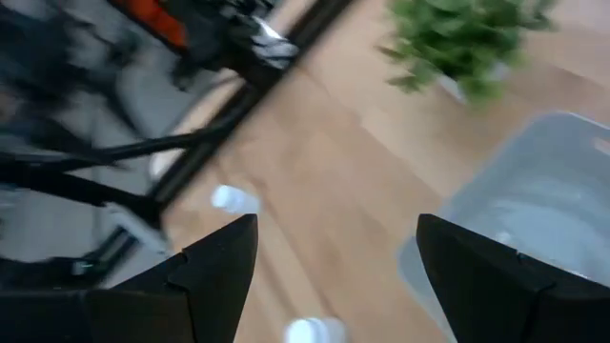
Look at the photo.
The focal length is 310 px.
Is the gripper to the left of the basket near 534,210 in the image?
Yep
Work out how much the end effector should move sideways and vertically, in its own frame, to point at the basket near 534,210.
Right by 21.5 cm and down by 8.5 cm
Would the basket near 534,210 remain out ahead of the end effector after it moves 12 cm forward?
Yep
